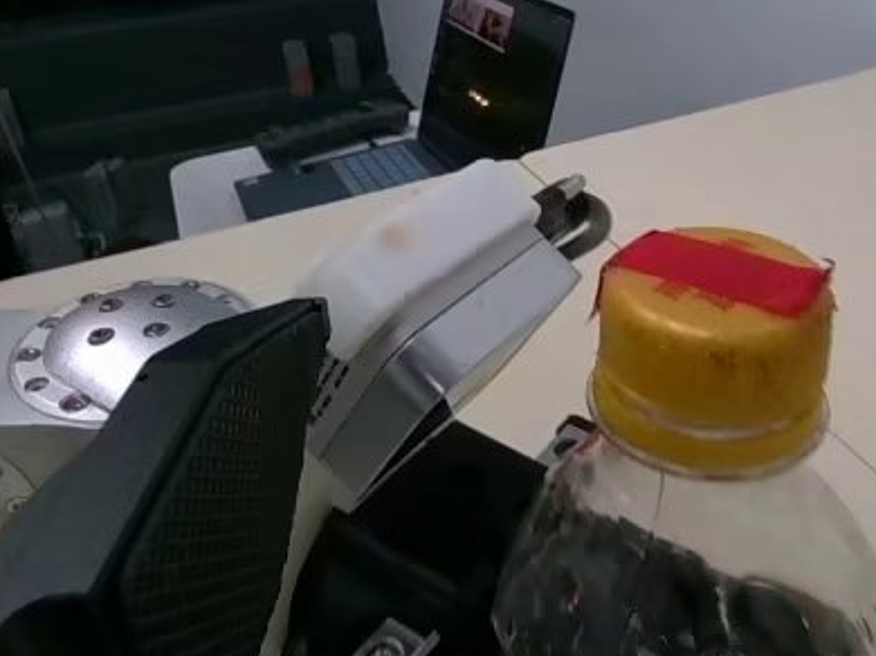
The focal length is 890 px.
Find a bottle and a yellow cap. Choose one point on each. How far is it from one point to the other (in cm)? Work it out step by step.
Bottle: pixel (695, 623), depth ≈ 11.0 cm
Yellow cap: pixel (710, 385), depth ≈ 9.3 cm
Offset in the image plane ≈ 3.3 cm
Depth offset = 11.0 - 9.3 = 1.7 cm
Straight-line distance = sqrt(offset in the image plane^2 + depth offset^2) = sqrt(3.3^2 + 1.7^2) = 3.7 cm
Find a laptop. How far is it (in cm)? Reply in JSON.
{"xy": [499, 48], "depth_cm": 89.3}
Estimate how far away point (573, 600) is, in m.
0.118
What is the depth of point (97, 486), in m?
0.063
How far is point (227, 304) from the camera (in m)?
0.200
